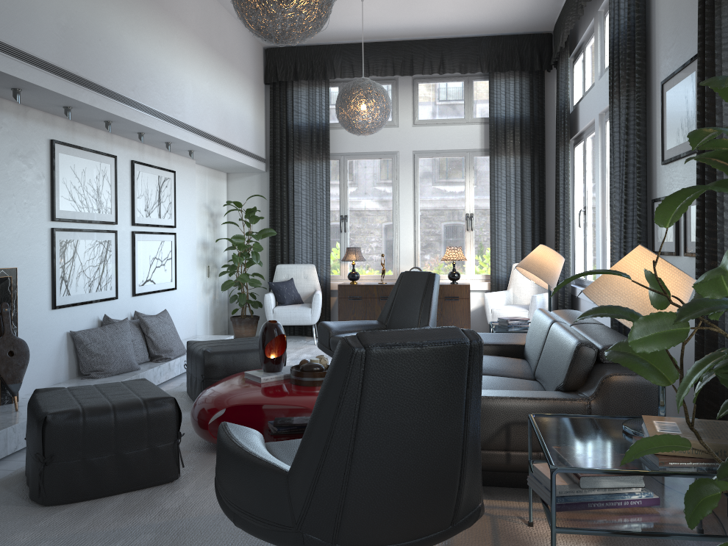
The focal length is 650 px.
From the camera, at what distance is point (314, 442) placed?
164cm

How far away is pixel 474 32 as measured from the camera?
691cm

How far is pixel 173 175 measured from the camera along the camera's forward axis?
5.91 meters

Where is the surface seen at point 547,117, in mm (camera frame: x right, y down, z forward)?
(2007, -1705, 7064)

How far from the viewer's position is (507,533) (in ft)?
7.68

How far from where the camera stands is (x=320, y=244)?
24.1 feet

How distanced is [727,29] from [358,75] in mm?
5008

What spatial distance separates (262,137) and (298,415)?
4.25m

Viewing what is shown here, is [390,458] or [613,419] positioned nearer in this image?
[390,458]

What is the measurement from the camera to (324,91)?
24.0ft

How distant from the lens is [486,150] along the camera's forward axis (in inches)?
283

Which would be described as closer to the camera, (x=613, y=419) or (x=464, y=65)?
(x=613, y=419)

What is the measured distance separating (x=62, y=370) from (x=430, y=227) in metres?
4.22

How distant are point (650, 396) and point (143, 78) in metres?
3.81

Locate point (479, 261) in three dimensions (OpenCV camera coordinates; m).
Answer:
(1.28, -0.13, 7.26)

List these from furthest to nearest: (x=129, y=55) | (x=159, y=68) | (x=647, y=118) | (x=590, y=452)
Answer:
(x=159, y=68), (x=129, y=55), (x=647, y=118), (x=590, y=452)

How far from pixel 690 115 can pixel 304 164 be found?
4763 mm

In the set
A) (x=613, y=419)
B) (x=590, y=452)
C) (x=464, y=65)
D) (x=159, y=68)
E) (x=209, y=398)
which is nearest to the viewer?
(x=590, y=452)

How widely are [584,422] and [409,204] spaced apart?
5.20 meters

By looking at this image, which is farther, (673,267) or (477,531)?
(477,531)

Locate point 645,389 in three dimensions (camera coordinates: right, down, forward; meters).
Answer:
(1.05, 0.43, 2.46)

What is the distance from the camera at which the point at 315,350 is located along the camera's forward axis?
6.39 metres

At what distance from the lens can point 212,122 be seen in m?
5.83
